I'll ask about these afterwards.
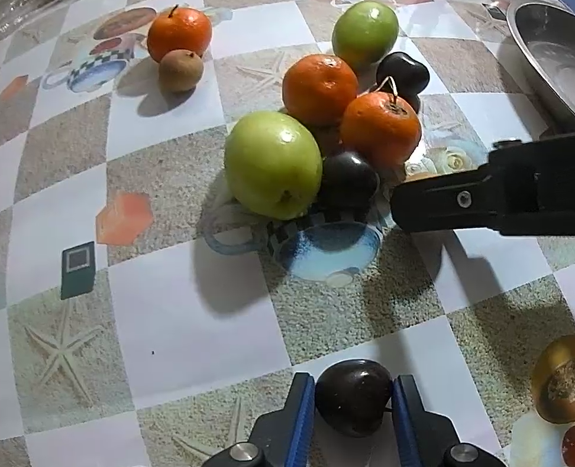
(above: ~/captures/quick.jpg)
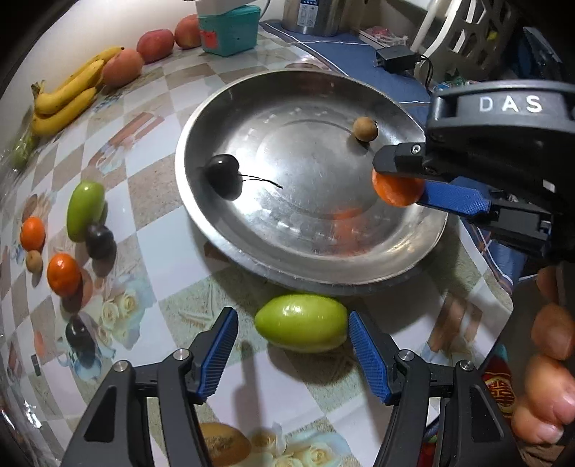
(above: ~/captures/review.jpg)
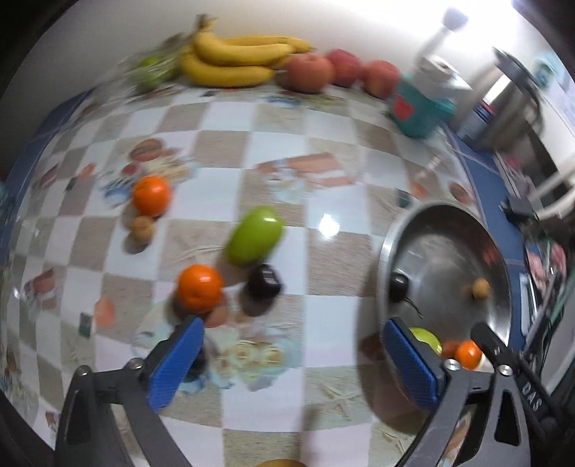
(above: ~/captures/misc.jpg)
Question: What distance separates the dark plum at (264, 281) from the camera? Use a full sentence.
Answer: In camera coordinates, the dark plum at (264, 281) has a depth of 16.1 cm.

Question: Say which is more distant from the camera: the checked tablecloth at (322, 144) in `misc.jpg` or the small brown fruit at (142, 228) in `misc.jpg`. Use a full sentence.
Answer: Comparing how far the checked tablecloth at (322, 144) in `misc.jpg` and the small brown fruit at (142, 228) in `misc.jpg` are from the camera, the farther is the checked tablecloth.

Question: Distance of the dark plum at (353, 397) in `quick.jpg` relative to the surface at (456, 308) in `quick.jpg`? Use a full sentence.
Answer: The 3D distance between the surface at (456, 308) in `quick.jpg` and the dark plum at (353, 397) in `quick.jpg` comes to 6.3 cm.

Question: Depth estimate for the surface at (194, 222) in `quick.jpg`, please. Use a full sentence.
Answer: The estimated depth of the surface at (194, 222) in `quick.jpg` from the camera is 15.7 cm.

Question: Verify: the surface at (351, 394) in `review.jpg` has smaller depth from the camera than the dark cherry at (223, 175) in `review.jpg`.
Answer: Yes.

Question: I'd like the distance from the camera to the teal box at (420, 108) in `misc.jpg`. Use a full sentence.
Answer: The teal box at (420, 108) in `misc.jpg` sits 22.7 cm from the camera.

